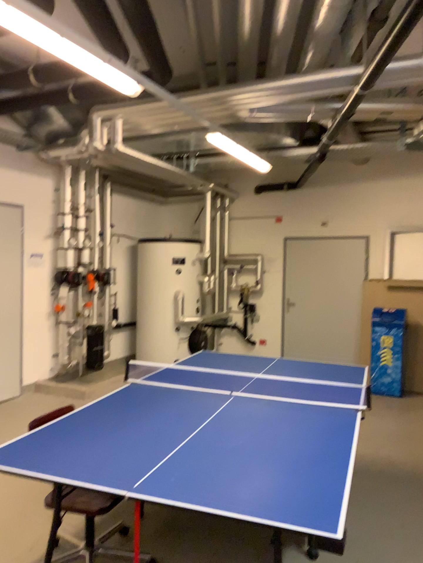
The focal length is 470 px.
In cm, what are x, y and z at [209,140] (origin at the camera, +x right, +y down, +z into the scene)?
(-1, -127, 445)

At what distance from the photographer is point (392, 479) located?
352 cm

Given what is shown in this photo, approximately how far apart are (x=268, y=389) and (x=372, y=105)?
9.05 ft

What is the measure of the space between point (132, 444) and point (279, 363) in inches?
47.4

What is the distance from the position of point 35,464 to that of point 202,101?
306cm

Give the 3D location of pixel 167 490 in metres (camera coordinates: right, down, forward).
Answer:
(-0.16, 0.78, 1.72)

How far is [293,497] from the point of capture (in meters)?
1.70

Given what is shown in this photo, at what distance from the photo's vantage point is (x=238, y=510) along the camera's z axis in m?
1.58

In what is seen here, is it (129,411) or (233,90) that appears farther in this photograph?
(233,90)

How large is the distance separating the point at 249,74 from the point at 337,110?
2.76 feet

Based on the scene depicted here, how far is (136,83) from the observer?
3197 millimetres

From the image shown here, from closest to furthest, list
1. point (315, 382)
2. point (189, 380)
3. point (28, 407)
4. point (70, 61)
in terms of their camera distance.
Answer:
1. point (70, 61)
2. point (315, 382)
3. point (189, 380)
4. point (28, 407)

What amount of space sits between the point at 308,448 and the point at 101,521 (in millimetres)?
1503

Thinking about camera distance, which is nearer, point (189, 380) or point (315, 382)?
point (315, 382)

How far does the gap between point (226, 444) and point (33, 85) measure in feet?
10.8

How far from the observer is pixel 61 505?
2.59 m

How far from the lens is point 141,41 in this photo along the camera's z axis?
310 centimetres

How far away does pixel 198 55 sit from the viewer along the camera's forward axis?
14.3 feet

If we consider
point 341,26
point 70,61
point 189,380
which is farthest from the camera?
point 341,26

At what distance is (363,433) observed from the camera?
4.50 meters

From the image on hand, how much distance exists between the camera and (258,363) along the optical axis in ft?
10.2

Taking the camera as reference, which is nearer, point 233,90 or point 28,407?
point 233,90

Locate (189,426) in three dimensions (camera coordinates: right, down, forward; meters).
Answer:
(-0.11, 0.78, 2.43)
